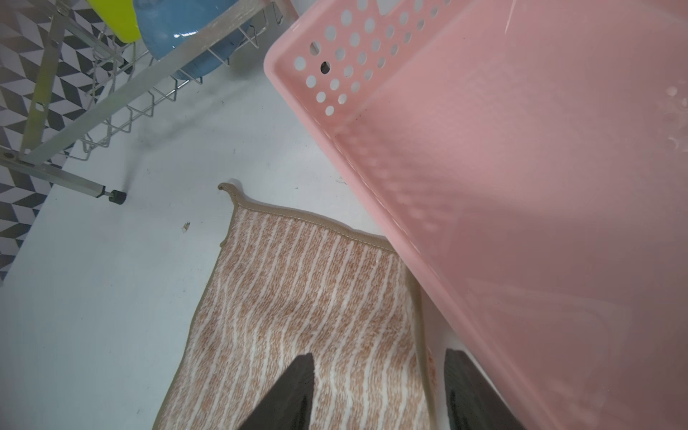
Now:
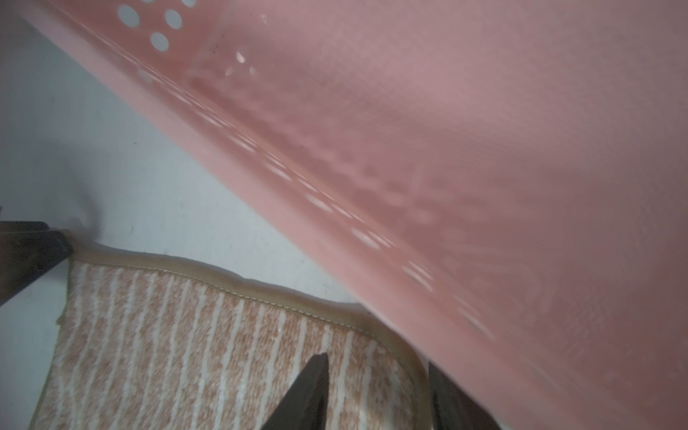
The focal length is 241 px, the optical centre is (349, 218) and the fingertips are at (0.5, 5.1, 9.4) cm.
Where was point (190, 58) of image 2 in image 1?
[341, 121]
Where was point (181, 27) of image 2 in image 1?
[344, 103]
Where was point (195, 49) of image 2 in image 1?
[346, 116]
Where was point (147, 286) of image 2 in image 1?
[285, 227]
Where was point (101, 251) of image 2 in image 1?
[255, 203]
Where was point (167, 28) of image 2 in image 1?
[337, 103]
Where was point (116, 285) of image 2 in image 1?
[265, 224]
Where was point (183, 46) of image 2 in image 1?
[340, 113]
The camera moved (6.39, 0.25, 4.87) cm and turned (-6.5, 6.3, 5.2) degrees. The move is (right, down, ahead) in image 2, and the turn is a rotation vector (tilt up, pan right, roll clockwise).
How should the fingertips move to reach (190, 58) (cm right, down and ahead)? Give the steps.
Same point in image 1: (341, 121)
Lens distortion: small
Corrected for the turn = (341, 121) rotated by (6.5, -6.3, -5.2) degrees = (302, 89)
Shift in x = 302 - 190 = 112 px
Pixels from centre = 302 - 349 = -47 px
Depth = (focal length * move right - pixels from centre * move ahead) / shift = (241 * 6.39 - (-47) * 4.87) / 112 = (1539.99 - (-228.89)) / 112 = 1768.88 / 112 = 15.8 cm
Right of the camera ≈ -10.5 cm
Down from the camera ≈ -9.8 cm
From the fingertips = (right, down, depth) - fingertips = (-10.5, -9.8, 15.8) - (0.5, 5.1, 9.4) = (-11.0, -14.9, 6.4) cm
Between the fingers? no
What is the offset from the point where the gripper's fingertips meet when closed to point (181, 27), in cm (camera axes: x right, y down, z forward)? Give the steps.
Same point in image 1: (344, 103)
Lens distortion: small
Corrected for the turn = (344, 103) rotated by (6.5, -6.3, -5.2) degrees = (304, 68)
Shift in x = 304 - 181 = 123 px
Pixels from centre = 304 - 349 = -45 px
Depth = (focal length * move right - pixels from centre * move ahead) / shift = (241 * 6.39 - (-45) * 4.87) / 123 = (1539.99 - (-219.15)) / 123 = 1759.14 / 123 = 14.3 cm
Right of the camera ≈ -10.0 cm
Down from the camera ≈ -10.6 cm
From the fingertips = (right, down, depth) - fingertips = (-10.0, -10.6, 14.3) - (0.5, 5.1, 9.4) = (-10.5, -15.7, 4.9) cm
Between the fingers? no
